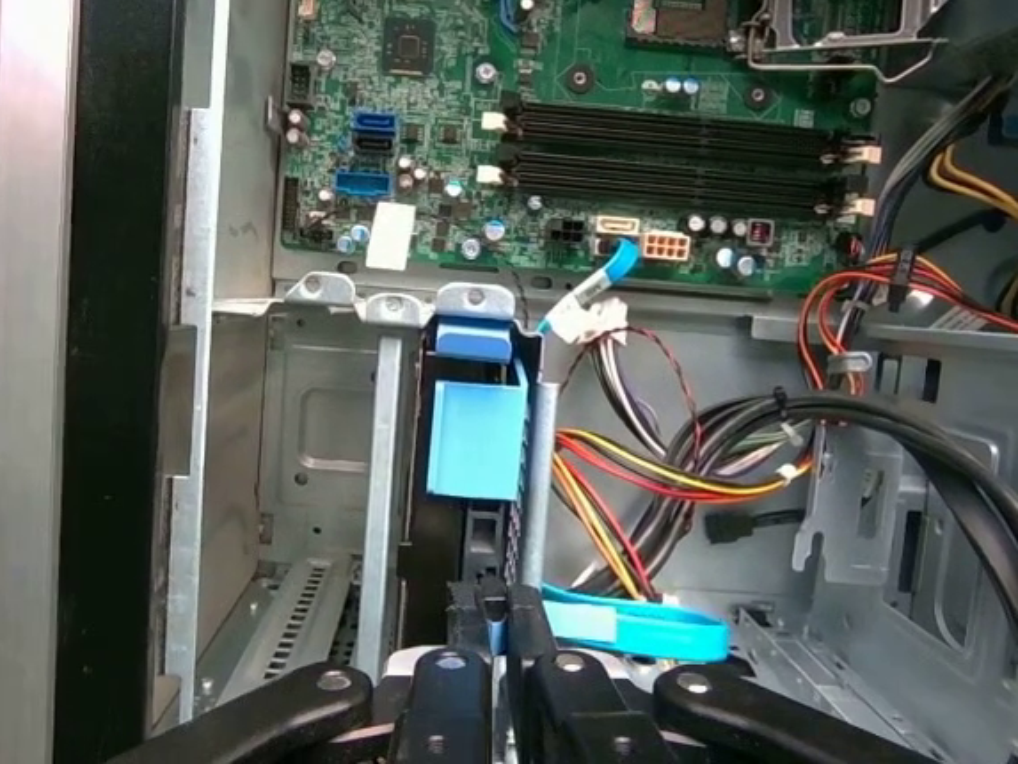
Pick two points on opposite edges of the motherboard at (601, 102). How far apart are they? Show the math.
Real size ≈ 24.3 cm
Endpoints: (285, 102), (873, 102)
Size in pixels = 873 - 285 = 588 px
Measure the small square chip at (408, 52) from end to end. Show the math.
Real size ≈ 2.3 cm
Endpoints: (408, 18), (408, 75)
Size in pixels = 75 - 18 = 57 px
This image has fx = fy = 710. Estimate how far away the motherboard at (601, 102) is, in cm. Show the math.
Depth = focal length × real size / size in pixels = 710 × 24.3 / 588 = 29.3 cm
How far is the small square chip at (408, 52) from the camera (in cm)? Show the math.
Depth = focal length × real size / size in pixels = 710 × 2.3 / 57 = 28.6 cm
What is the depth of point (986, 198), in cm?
25.2
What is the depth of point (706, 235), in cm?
29.5
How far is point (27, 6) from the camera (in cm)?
30.4
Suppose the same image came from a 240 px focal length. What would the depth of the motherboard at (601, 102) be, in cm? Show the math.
Depth = focal length × real size / size in pixels = 240 × 24.3 / 588 = 9.9 cm
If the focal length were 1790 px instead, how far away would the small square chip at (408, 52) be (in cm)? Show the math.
Depth = focal length × real size / size in pixels = 1790 × 2.3 / 57 = 72.2 cm
